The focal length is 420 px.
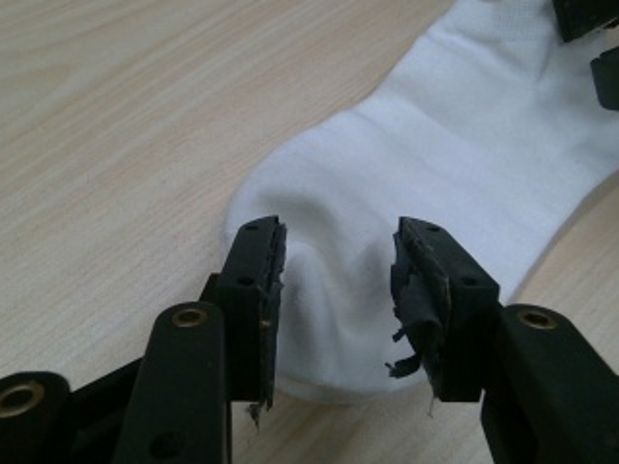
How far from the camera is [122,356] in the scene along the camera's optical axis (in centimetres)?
11.6

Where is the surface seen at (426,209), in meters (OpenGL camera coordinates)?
(0.036, 0.007, -0.129)

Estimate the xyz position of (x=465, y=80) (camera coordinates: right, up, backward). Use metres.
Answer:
(0.060, 0.058, -0.162)

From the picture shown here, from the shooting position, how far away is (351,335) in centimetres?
10.2

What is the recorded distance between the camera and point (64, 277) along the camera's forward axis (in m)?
0.125

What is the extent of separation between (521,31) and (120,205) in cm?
16.2

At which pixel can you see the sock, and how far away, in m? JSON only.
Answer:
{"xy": [476, 145], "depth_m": 0.146}

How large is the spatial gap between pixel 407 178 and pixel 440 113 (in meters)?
0.037

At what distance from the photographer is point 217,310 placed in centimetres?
7.0

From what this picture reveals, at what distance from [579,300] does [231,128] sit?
0.131m

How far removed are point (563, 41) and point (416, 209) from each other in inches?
3.88

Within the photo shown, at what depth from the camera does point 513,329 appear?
2.52 inches

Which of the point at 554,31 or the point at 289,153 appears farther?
the point at 554,31

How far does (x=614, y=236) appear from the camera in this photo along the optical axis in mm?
145

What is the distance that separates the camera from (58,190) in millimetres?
138

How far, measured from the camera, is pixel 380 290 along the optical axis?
4.15 inches

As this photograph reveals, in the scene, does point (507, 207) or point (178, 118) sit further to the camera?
point (178, 118)

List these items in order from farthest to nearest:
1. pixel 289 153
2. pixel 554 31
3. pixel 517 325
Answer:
pixel 554 31, pixel 289 153, pixel 517 325
